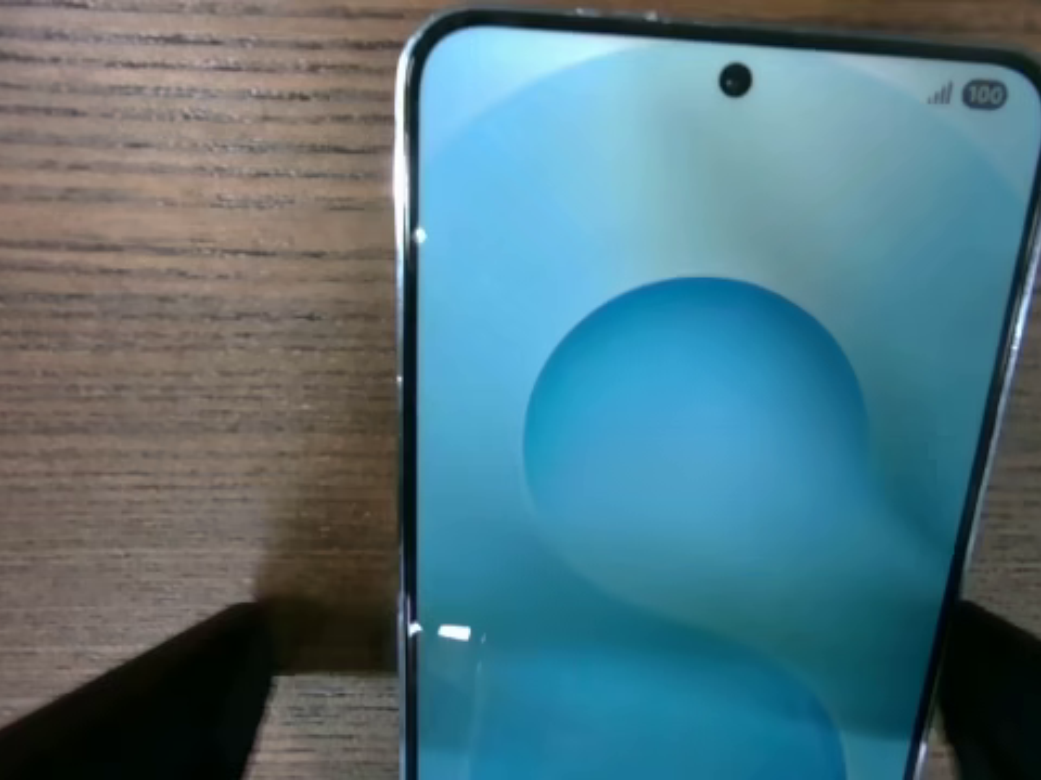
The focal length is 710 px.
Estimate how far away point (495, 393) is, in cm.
8.3
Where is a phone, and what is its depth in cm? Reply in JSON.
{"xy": [721, 209], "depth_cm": 7.8}
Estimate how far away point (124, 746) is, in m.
0.068
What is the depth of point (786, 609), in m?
0.090
